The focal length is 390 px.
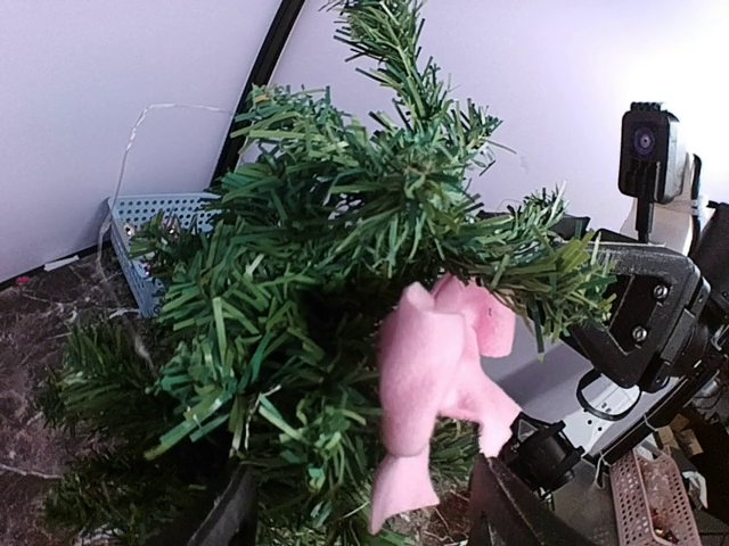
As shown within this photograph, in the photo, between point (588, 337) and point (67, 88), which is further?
point (67, 88)

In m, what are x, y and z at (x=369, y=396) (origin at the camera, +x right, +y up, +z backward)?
(0.004, -0.033, -0.104)

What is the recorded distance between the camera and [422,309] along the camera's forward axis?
100 mm

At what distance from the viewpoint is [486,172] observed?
59.3 cm

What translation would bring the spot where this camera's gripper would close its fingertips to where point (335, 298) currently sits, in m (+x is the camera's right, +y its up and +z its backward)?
(-0.008, 0.047, -0.025)

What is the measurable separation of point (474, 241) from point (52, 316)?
1.738ft

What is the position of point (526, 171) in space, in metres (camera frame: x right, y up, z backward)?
(0.273, 0.164, -0.566)

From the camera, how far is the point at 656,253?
13.2 centimetres

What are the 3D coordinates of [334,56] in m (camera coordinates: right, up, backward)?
(-0.037, 0.392, -0.627)

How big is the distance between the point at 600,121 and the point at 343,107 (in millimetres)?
438

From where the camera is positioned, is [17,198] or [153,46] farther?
[153,46]

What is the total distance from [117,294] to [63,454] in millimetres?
261

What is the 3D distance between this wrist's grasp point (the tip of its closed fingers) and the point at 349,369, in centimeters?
3.1

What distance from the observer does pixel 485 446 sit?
0.130m

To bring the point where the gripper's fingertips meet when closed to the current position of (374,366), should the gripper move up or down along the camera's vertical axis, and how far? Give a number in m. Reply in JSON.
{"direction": "up", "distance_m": 0.028}

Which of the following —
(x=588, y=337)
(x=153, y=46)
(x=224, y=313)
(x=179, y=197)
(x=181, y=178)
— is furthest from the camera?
(x=181, y=178)

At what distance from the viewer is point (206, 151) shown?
0.705m

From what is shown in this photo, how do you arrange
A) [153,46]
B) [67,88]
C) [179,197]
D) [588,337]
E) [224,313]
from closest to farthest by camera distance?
[224,313]
[588,337]
[67,88]
[153,46]
[179,197]

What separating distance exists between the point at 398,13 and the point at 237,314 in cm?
12.6

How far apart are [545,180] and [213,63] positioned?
583mm

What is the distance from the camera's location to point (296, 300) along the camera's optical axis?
0.113m

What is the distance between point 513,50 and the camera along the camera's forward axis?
0.507 m

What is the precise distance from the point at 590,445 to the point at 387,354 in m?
0.491

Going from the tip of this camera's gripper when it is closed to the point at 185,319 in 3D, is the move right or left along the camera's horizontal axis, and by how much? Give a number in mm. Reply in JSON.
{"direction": "left", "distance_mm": 52}

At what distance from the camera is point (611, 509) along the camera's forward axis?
22.11 inches

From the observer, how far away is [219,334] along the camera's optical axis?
0.096 meters

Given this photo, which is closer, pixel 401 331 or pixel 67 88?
pixel 401 331
